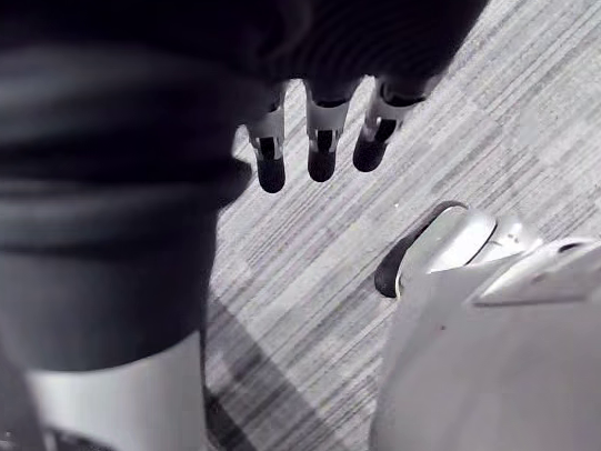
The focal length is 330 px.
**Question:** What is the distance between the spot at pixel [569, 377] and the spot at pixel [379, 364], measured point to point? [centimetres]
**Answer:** About 53.6 centimetres apart.

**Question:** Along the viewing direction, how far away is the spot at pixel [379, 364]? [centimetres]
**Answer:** I'd estimate 60.3 centimetres.

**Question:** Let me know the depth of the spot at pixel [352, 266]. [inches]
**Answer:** Estimated at 24.4 inches.

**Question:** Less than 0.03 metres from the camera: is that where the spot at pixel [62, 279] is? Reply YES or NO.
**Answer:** NO

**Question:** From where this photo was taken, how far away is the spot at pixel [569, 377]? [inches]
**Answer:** Somewhere near 4.4 inches.

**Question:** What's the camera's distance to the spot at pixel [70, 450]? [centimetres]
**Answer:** The camera is 5.7 centimetres from the spot at pixel [70, 450].

